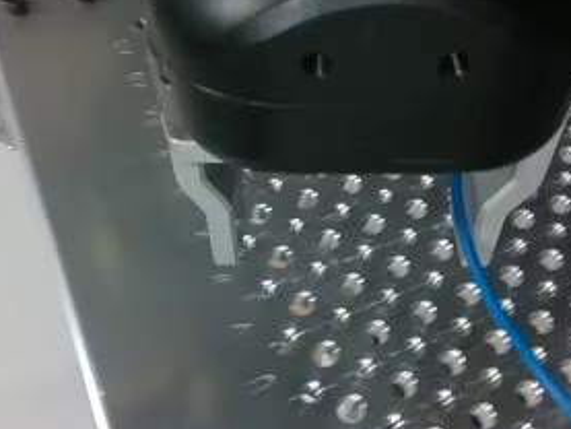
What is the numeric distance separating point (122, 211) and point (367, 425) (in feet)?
0.38

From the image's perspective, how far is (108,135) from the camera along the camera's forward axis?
252mm

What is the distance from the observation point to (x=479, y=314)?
0.23 metres

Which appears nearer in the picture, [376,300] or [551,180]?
[376,300]

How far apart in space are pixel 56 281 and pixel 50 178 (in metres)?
0.04

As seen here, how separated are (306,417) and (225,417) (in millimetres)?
26

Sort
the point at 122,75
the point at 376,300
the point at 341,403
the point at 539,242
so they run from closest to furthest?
the point at 341,403 → the point at 376,300 → the point at 539,242 → the point at 122,75

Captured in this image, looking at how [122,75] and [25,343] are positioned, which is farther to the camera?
[122,75]

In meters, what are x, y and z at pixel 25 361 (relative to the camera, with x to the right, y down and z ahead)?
(-0.086, 0.049, 0.211)

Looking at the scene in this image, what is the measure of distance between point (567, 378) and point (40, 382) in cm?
18.1

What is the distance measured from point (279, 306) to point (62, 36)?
0.15 metres

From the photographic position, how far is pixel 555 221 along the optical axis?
0.837ft

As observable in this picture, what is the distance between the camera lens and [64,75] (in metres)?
0.27

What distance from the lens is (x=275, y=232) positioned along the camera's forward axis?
0.779ft

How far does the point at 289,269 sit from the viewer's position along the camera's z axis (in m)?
0.23

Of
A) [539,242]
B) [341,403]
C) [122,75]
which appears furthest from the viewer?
[122,75]

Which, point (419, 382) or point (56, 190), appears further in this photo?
point (56, 190)

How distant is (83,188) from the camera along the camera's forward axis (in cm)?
23.8

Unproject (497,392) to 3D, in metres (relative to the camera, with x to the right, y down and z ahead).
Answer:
(0.073, 0.061, 0.214)

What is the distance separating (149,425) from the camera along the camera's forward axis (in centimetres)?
19.6

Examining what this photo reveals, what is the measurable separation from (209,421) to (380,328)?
0.07 metres

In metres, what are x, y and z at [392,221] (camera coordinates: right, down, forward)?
(0.042, 0.003, 0.246)

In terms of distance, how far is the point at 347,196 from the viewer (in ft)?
0.82
